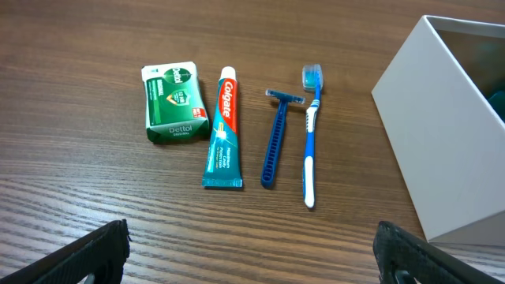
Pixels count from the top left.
closest to end effector among the blue razor @ <286, 98> and the green soap box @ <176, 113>: the green soap box
the toothpaste tube @ <222, 174> distance to camera: 22.4 cm
left-right and up-down from the tool axis to the blue toothbrush @ <311, 72>: 7.3 cm right; 1.0 cm up
the toothpaste tube @ <222, 174> horizontal side vs hand: left
the blue toothbrush @ <311, 72> distance from viewpoint: 32.1 cm
